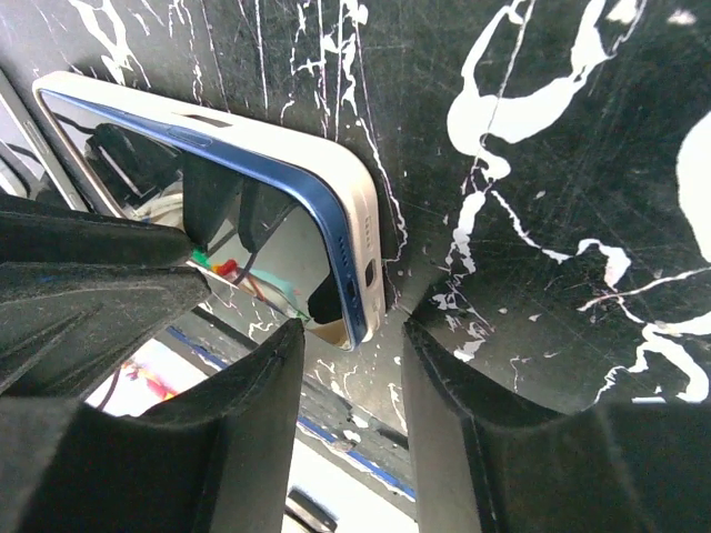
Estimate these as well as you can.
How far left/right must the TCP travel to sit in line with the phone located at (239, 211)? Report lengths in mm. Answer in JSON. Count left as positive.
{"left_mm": 35}
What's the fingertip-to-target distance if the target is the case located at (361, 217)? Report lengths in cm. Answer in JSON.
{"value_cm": 5.1}
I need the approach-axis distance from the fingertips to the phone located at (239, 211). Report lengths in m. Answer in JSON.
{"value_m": 0.020}
